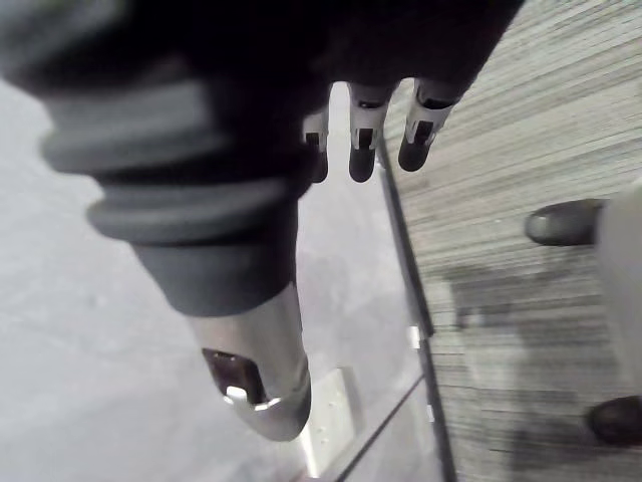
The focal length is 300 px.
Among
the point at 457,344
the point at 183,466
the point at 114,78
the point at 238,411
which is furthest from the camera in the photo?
the point at 457,344

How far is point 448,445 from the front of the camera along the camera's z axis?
0.610m

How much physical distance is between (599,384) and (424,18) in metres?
0.667

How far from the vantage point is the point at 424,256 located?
2.087 feet

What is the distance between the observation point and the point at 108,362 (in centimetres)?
18.0

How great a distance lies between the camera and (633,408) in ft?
1.448

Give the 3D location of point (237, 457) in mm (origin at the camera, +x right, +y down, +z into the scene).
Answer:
(-62, 165, 238)

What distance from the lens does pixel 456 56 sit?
79 mm

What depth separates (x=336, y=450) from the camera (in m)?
0.333

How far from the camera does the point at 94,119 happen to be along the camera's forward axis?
0.133 ft

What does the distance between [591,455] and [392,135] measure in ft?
2.260

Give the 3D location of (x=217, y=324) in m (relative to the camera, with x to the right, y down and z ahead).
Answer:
(-0.019, 0.015, 0.058)

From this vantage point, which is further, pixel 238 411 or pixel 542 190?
pixel 542 190

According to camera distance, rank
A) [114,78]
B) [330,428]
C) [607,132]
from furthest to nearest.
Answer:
[607,132] → [330,428] → [114,78]

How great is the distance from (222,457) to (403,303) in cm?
45.1

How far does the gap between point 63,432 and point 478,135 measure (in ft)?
2.254

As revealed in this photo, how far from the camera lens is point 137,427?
185 millimetres

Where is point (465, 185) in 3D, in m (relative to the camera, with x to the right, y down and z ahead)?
(0.295, -0.127, 0.588)

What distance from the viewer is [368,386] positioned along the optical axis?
0.419m

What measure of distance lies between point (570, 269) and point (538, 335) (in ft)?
0.414

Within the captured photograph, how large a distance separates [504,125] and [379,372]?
489 mm

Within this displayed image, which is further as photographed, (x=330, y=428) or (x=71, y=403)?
(x=330, y=428)

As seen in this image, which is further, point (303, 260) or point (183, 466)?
point (303, 260)
